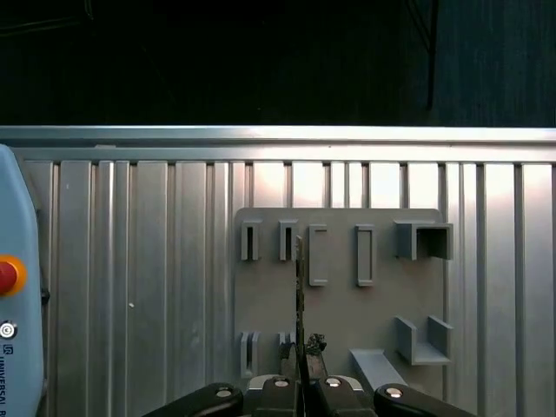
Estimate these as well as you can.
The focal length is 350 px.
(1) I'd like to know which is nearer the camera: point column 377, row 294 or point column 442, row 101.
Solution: Going with point column 377, row 294.
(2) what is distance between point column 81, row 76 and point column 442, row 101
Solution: About 48.5 in, straight-line.
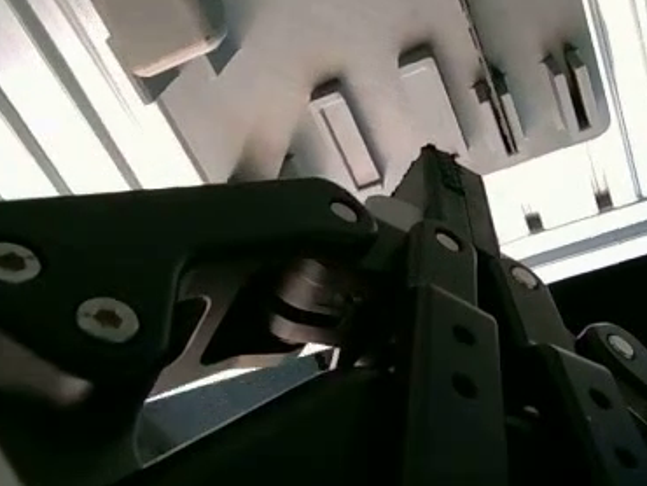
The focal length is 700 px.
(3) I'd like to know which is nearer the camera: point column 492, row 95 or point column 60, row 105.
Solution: Going with point column 492, row 95.
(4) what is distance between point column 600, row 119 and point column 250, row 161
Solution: About 7.1 in, straight-line.
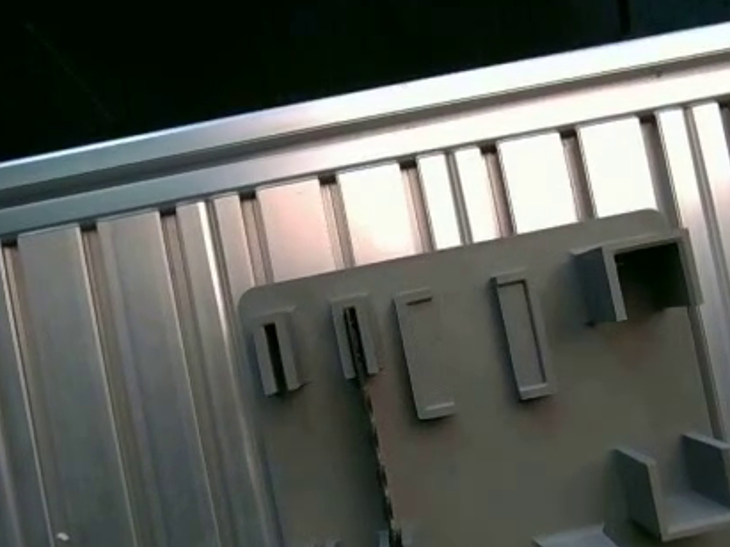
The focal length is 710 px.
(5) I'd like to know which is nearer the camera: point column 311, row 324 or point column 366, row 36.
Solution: Going with point column 311, row 324.
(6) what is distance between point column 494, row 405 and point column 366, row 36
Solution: About 37.7 in, straight-line.
